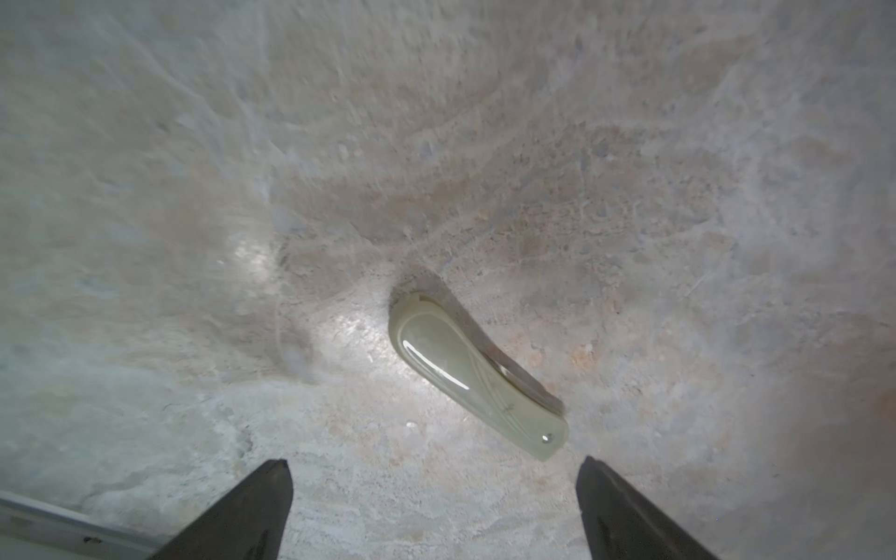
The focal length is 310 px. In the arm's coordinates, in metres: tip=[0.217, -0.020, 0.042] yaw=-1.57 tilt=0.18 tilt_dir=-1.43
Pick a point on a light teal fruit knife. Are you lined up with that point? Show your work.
Light teal fruit knife: pixel (430, 343)
Spot straight below the gripper: (423, 393)
Gap right in the picture ~ 0.003 m
Gap up in the picture ~ 0.025 m
Picture right, in the arm's axes = (cos(yaw), sin(yaw)) = (cos(-1.57), sin(-1.57)) = (0.001, -1.000)
Picture up, in the arm's axes = (-sin(yaw), cos(yaw)) = (1.000, 0.001)
Move = gap right * picture right + gap up * picture up = 0.003 * (0.001, -1.000) + 0.025 * (1.000, 0.001) = (0.025, -0.003) m
Goal = tip + move = (0.217, -0.020) + (0.025, -0.003) = (0.242, -0.023) m
Distance to move = sqrt(0.025**2 + (-0.003)**2) = 0.025 m
Lined up (within 0.02 m)? 0.025 >= 0.02, so no
